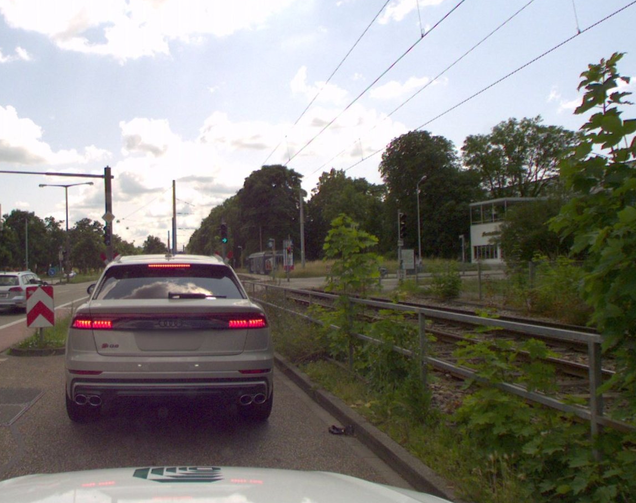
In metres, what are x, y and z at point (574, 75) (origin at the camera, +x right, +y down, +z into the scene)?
(1.37, -0.99, 3.61)

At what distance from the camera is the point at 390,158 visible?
251 feet

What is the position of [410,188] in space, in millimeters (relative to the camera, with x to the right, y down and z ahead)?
(10623, -7908, 74603)

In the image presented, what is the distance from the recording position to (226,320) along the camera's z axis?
4.67 metres

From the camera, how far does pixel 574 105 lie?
11.6 feet

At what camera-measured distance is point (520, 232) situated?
27.2 metres

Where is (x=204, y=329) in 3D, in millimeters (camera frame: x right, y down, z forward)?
(-1005, 669, 4555)

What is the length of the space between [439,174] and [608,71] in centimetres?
7044

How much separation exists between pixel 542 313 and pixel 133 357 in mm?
13869

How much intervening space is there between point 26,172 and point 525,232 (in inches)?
863

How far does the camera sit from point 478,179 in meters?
74.8

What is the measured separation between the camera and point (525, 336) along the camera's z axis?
406cm

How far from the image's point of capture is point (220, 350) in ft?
14.9

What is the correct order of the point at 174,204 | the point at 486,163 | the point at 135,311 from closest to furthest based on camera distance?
the point at 135,311
the point at 174,204
the point at 486,163

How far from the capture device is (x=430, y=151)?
73940 mm

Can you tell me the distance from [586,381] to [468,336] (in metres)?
3.49

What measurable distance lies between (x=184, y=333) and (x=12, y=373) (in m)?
3.91

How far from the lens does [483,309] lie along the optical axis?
4681mm

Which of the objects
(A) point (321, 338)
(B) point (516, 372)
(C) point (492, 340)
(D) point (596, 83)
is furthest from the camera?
(A) point (321, 338)

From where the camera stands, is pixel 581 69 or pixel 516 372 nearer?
pixel 581 69

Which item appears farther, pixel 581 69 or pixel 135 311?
pixel 135 311

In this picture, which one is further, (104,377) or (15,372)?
(15,372)

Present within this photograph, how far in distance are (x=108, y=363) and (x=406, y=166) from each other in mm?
72566
